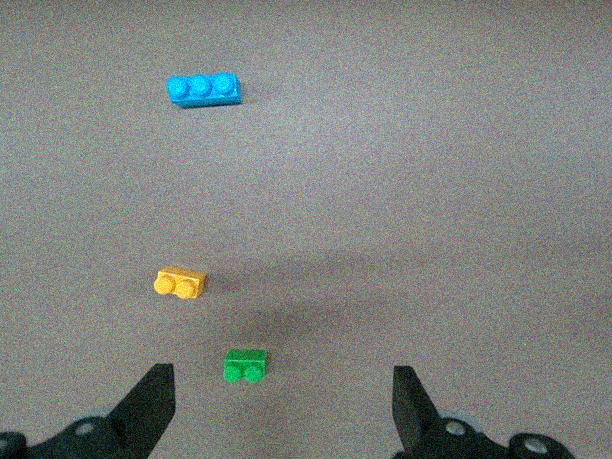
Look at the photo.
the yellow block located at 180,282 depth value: 0.542 meters
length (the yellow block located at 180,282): 0.067 meters
